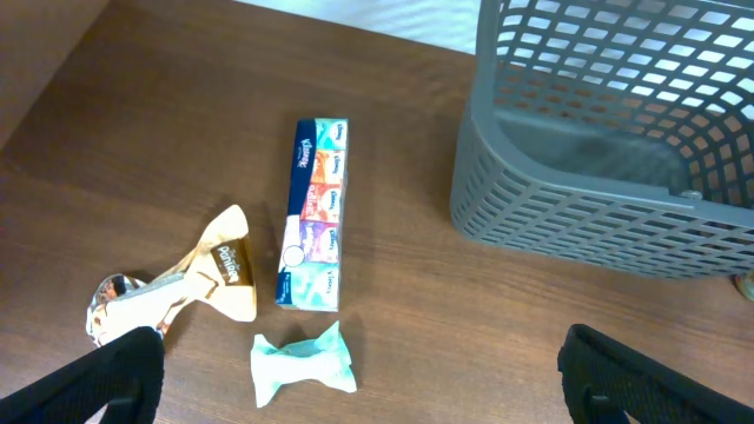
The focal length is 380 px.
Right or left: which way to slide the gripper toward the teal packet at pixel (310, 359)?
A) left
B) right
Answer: A
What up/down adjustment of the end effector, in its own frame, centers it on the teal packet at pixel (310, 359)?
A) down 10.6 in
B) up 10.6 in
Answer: A
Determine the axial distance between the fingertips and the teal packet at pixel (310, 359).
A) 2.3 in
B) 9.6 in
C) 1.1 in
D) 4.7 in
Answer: B
